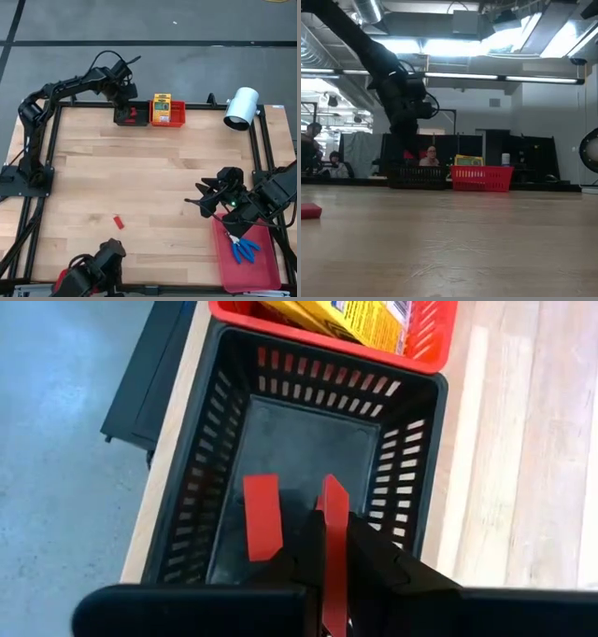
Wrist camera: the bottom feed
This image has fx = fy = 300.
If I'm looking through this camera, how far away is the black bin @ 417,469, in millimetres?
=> About 146 mm.
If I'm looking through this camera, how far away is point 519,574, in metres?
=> About 0.192 m.
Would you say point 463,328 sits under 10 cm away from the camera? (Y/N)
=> N.
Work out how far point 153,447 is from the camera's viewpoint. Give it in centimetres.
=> About 54.3 cm.
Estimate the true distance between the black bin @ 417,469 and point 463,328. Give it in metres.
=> About 0.131 m.
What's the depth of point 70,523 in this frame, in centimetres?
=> About 99.7 cm.
